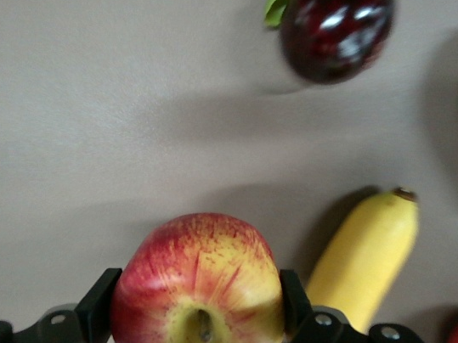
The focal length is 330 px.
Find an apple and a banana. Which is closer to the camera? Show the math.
Apple: pixel (196, 301), depth ≈ 12.1 cm
Banana: pixel (359, 266), depth ≈ 19.6 cm
Comparison: 12.1 < 19.6
Closer to the camera: apple
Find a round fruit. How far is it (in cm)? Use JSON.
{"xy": [336, 23], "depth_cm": 16.1}
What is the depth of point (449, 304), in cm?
23.9
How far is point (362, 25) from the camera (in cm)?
16.1
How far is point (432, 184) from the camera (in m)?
0.226
